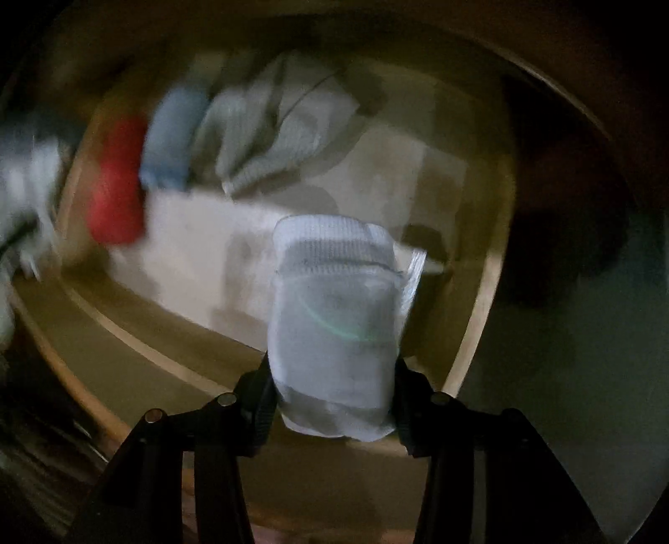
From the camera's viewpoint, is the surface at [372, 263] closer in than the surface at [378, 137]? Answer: Yes.
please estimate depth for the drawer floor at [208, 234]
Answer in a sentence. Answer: The estimated depth of the drawer floor at [208, 234] from the camera is 192 millimeters.
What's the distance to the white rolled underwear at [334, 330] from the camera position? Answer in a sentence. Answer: The distance between the lens and the white rolled underwear at [334, 330] is 91 millimeters.
